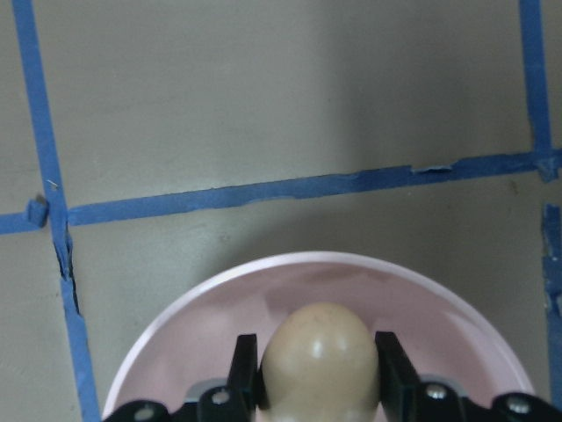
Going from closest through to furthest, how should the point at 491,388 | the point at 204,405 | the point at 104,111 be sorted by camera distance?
the point at 204,405, the point at 491,388, the point at 104,111

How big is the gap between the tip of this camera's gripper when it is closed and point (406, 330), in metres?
0.05

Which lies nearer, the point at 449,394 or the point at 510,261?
the point at 449,394

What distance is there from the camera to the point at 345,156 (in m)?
0.20

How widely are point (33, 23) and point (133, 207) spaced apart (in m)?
0.10

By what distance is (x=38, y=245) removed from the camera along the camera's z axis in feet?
0.67

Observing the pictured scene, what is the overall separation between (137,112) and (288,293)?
0.11 m

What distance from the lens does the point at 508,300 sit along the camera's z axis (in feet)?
0.65

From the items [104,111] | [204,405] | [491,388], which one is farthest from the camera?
[104,111]

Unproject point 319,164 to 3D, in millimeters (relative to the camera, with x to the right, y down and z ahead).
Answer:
(17, -23, 196)

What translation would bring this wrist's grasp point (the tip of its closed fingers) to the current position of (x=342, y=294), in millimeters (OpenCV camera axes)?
(15, -20, 27)

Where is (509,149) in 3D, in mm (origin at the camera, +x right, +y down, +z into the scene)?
(107, -30, 192)

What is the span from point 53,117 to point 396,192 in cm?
17.0

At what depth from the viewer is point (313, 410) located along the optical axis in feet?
0.42

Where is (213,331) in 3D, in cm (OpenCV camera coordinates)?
(-3.1, 5.4, 18.5)

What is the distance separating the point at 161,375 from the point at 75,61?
15.2 cm

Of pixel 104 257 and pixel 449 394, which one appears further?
pixel 104 257

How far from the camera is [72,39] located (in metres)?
0.19

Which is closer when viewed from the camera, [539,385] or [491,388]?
[491,388]

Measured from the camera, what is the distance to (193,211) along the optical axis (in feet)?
0.66

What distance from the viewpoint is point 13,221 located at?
0.663ft

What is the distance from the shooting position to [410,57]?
0.19 metres

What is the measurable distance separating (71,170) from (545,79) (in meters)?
0.23

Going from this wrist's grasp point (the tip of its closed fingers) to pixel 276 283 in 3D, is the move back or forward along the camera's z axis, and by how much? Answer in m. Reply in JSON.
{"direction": "forward", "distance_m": 0.024}

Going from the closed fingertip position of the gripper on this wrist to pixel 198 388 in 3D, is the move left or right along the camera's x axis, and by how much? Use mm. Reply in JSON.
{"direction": "left", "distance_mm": 37}

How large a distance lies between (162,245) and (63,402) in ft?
0.32

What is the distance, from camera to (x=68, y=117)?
19.7 centimetres
